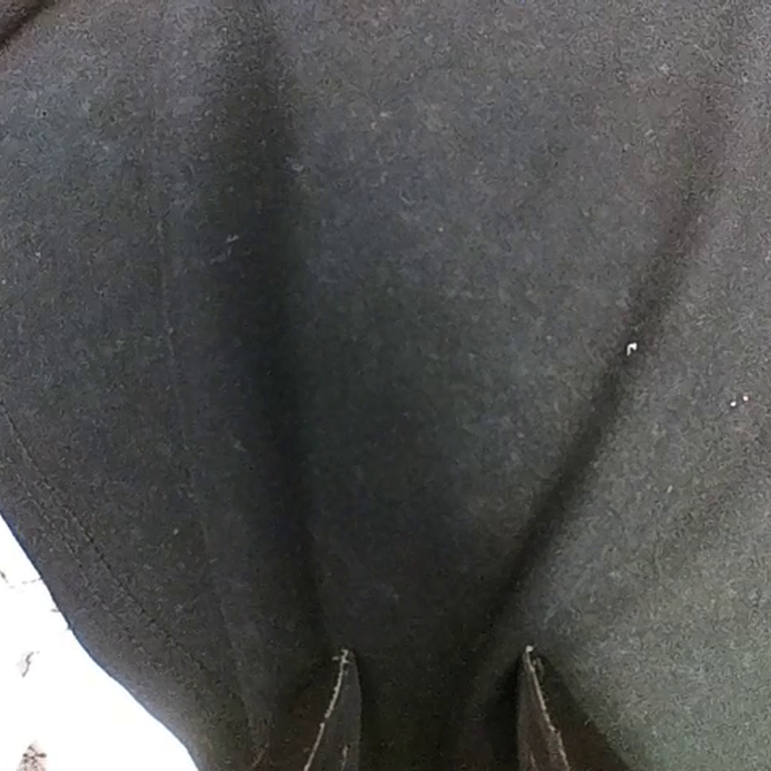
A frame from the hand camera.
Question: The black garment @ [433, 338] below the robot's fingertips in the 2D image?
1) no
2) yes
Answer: 1

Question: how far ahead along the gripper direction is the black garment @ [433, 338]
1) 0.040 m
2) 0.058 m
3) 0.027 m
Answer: 3

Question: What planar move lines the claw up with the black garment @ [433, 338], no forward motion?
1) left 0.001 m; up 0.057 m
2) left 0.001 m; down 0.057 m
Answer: 1

